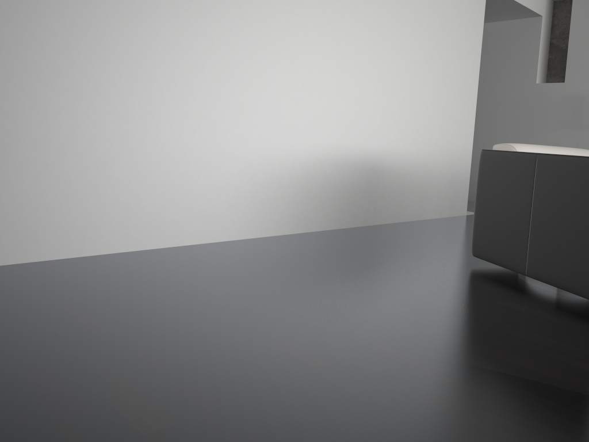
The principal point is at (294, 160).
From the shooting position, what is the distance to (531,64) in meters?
5.99

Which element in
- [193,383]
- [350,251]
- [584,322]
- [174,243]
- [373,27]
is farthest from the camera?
[373,27]

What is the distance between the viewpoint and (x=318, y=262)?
2.68 meters

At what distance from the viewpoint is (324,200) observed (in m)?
3.59

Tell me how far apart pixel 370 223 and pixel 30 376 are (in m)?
2.98

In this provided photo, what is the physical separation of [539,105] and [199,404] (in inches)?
227

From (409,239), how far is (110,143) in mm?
2091

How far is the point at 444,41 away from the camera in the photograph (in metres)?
4.49

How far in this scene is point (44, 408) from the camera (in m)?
1.14

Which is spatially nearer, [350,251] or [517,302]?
[517,302]

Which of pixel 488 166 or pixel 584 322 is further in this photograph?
pixel 488 166

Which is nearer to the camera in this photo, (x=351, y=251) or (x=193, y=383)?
(x=193, y=383)

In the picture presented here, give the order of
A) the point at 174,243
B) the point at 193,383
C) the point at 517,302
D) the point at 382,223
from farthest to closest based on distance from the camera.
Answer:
1. the point at 382,223
2. the point at 174,243
3. the point at 517,302
4. the point at 193,383

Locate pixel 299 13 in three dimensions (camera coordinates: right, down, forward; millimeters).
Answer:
(32, -947, 3274)

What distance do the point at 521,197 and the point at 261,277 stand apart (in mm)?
1359

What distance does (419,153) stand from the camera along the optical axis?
4.37 m

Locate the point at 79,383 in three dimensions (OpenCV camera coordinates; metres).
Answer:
(-0.54, 0.56, 1.26)

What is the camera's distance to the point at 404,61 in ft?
13.5

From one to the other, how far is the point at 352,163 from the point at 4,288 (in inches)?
96.5

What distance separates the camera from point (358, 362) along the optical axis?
1497 millimetres

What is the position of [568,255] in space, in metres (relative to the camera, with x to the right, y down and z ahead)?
(1.22, 0.43, 2.27)

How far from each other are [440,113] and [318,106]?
157 cm

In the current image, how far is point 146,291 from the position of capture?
200cm
